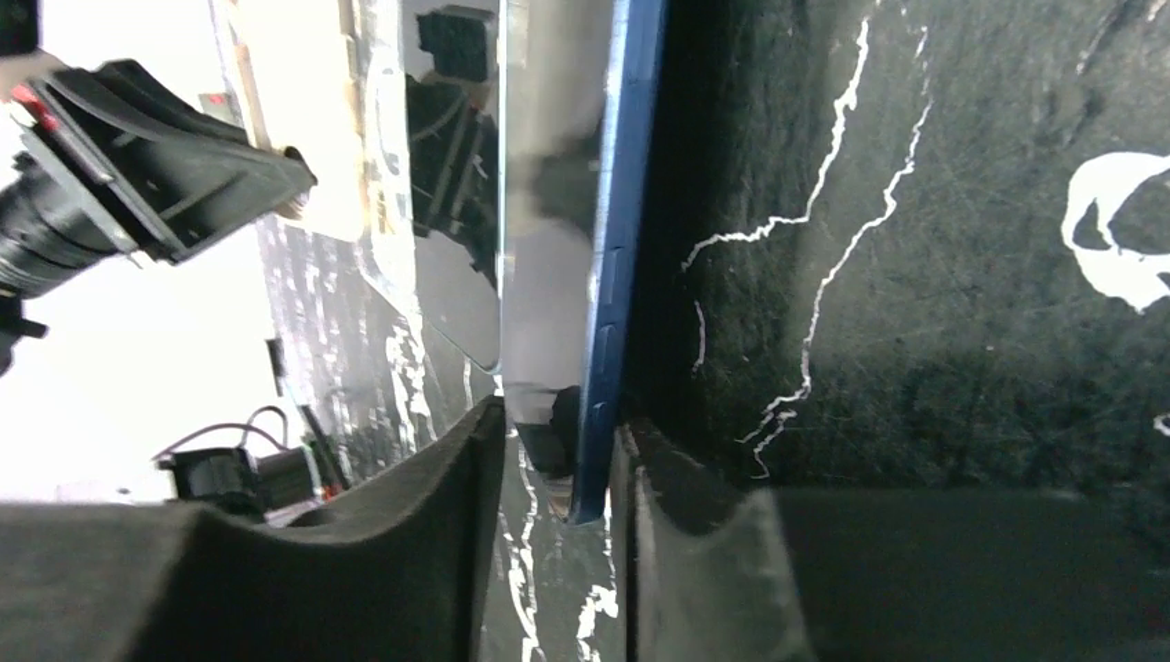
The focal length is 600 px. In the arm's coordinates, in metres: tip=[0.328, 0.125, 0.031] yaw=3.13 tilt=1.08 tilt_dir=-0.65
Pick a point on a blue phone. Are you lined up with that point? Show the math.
Blue phone: at (607, 317)
Spot straight below the gripper: (611, 391)
Error right in the image ≈ 0.025 m
Error up in the image ≈ 0.029 m
Image right, in the arm's axes = (cos(yaw), sin(yaw)) = (cos(3.13), sin(3.13)) = (-1.000, 0.012)
Image up, in the arm's axes = (-sin(yaw), cos(yaw)) = (-0.012, -1.000)
Move = error right * image right + error up * image up = 0.025 * (-1.000, 0.012) + 0.029 * (-0.012, -1.000) = (-0.025, -0.029) m
Goal = tip + move = (0.328, 0.125) + (-0.025, -0.029) = (0.303, 0.096) m
Distance to move = sqrt((-0.025)^2 + (-0.029)^2) = 0.038 m
Lined up (within 0.02 m)? 0.038 >= 0.02, so no
